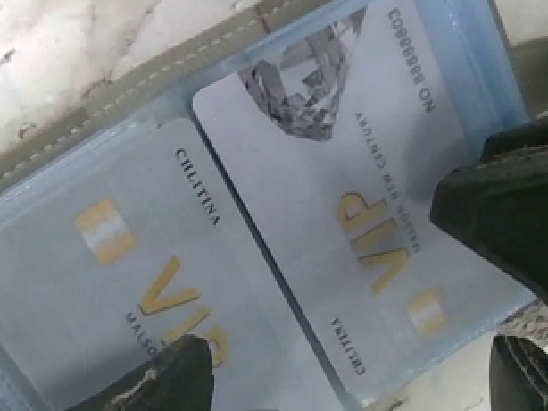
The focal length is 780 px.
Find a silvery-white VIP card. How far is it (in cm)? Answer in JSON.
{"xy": [329, 122], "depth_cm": 17.3}
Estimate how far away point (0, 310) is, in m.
0.147
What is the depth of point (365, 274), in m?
0.188
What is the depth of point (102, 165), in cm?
15.2
